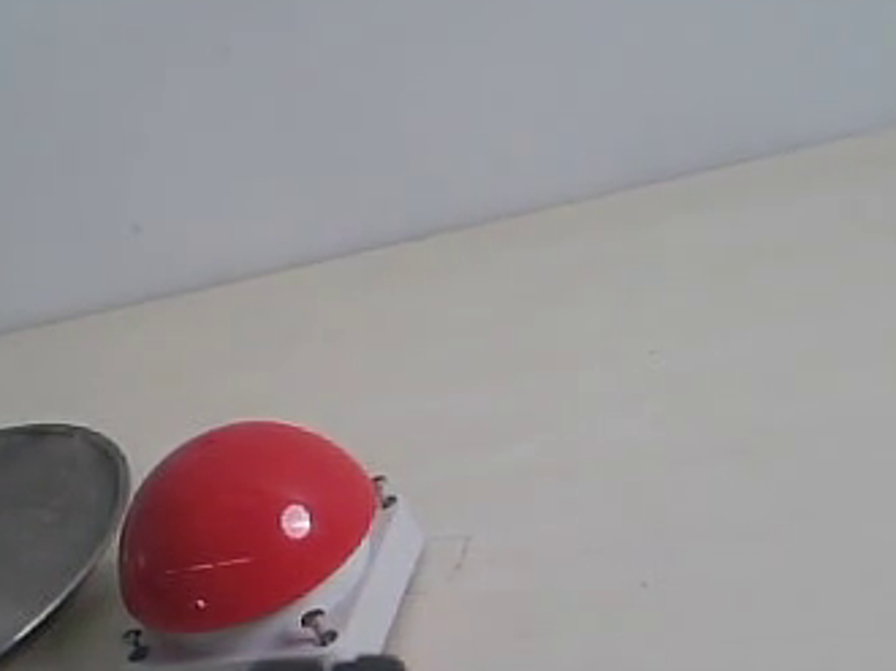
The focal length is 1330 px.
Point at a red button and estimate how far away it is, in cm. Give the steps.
Position in the image: (259, 506)
Edge pixels: (121, 581), (356, 464)
Apparent size = sqrt((356 - 121)^2 + (581 - 464)^2) = 263 px
Actual size ≈ 8.8 cm
Depth = focal length * actual size / apparent size = 1330 * 8.8 / 263 = 44.5 cm
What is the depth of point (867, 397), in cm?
47.0
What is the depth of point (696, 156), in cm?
66.4
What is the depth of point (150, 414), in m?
0.661
